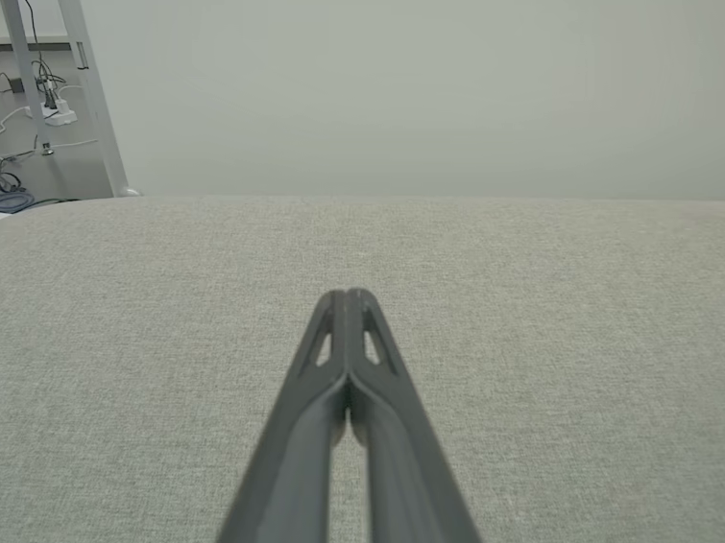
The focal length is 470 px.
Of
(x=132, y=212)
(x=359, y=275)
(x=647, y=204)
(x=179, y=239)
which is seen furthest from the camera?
(x=647, y=204)

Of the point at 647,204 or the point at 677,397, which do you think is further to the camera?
the point at 647,204

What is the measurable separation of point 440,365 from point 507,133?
0.48 meters

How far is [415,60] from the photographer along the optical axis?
599 mm

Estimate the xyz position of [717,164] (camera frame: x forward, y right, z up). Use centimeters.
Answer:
(68.6, 50.3, 15.2)

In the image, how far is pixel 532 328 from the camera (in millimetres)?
299

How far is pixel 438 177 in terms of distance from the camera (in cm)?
69.8

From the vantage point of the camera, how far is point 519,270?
1.148 ft

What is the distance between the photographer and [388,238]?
0.38 metres

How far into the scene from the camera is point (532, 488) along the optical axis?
8.58 inches

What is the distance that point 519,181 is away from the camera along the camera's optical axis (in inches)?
27.66

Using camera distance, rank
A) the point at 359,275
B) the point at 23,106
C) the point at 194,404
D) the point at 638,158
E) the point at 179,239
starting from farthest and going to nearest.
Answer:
the point at 23,106 → the point at 638,158 → the point at 179,239 → the point at 359,275 → the point at 194,404

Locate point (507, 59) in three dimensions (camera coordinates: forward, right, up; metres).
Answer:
(0.599, 0.181, 0.268)

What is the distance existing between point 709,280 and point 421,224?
215mm

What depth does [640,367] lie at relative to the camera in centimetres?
27.7

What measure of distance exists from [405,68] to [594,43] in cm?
23.1

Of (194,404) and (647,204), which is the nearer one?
(194,404)

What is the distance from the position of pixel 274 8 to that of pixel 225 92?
0.13 m

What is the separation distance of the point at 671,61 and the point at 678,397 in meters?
0.52

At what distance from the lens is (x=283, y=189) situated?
71.0cm

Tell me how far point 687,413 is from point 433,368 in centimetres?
13.3

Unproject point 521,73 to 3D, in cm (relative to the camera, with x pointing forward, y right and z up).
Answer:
(60.9, 20.2, 25.4)

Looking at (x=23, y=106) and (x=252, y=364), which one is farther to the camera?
(x=23, y=106)
